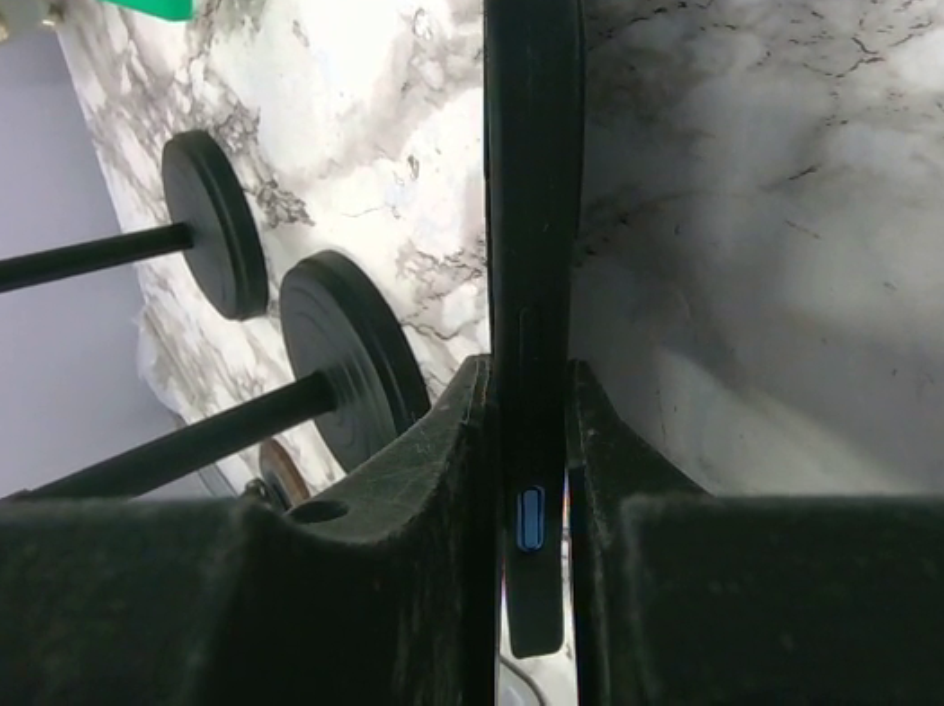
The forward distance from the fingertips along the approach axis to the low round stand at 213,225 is 18.0 cm.
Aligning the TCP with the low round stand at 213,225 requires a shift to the left.
